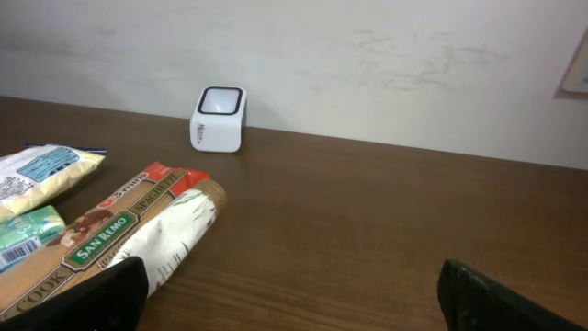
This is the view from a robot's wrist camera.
### Sideways move to line up with the green packet, please. Report lengths in meters. Return JSON. Count left as positive.
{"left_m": 0.265}

### Suppose you drive the end effector forward by 0.07 m. Would you still come up short of the green packet? Return JSON.
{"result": true}

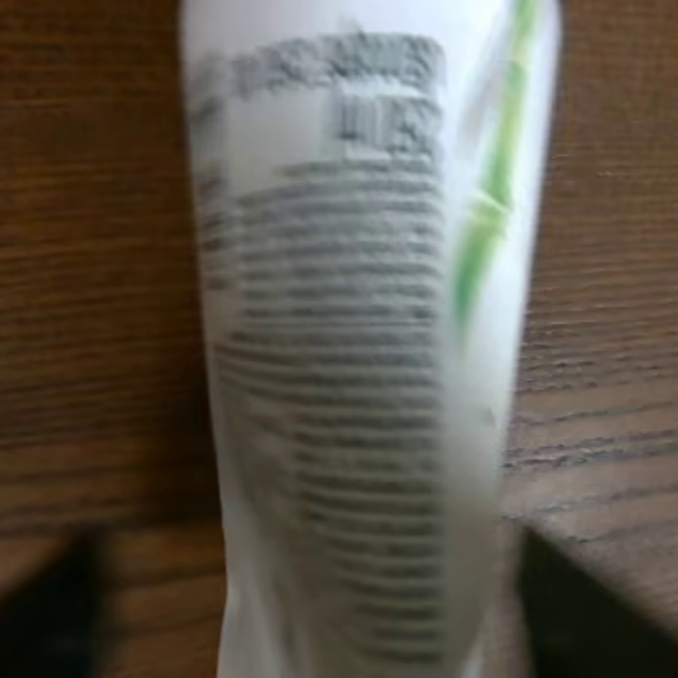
### Sideways move to line up with the tube, please. Report lengths in meters. Return JSON. Count left as positive.
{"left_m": -0.007}

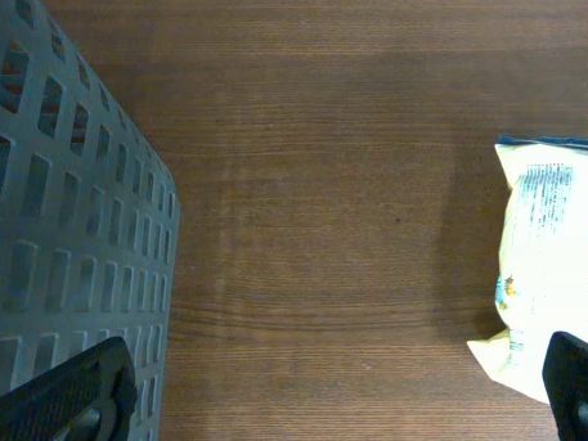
### Sideways move to line up with the grey perforated basket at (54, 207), please. Report lengths in meters. Return JSON. Use signs: + is left.
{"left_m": 0.127}

